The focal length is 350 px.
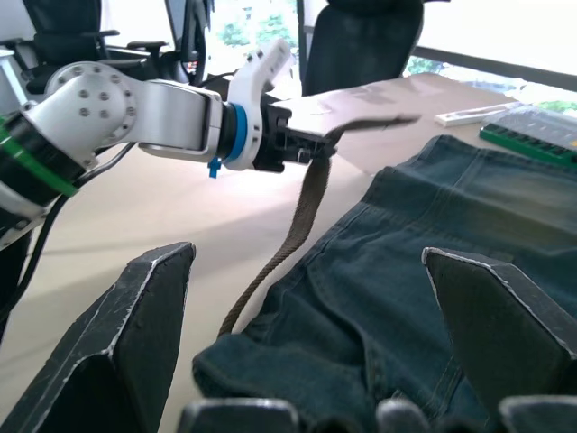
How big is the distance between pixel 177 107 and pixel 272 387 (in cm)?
20.3

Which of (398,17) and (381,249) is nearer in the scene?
(381,249)

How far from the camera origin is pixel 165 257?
83mm

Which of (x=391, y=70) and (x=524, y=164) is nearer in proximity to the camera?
(x=524, y=164)

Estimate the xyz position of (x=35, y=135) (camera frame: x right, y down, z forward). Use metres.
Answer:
(-0.164, -0.053, 0.223)

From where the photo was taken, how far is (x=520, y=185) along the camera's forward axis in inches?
16.53

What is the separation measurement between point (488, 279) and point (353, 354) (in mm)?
182

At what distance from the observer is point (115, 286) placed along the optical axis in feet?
0.23

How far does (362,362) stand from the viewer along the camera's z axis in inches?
9.20

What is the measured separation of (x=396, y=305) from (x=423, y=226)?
0.12m

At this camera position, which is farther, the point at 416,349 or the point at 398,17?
the point at 398,17

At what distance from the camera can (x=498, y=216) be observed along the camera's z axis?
1.189 feet

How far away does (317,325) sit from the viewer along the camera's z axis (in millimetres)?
255

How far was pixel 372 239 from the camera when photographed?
1.132ft

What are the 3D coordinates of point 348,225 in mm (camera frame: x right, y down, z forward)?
(61, 8, 367)

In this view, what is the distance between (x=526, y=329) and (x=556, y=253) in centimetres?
31.6

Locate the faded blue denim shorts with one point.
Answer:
[433, 298]

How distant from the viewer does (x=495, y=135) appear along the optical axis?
0.52 metres
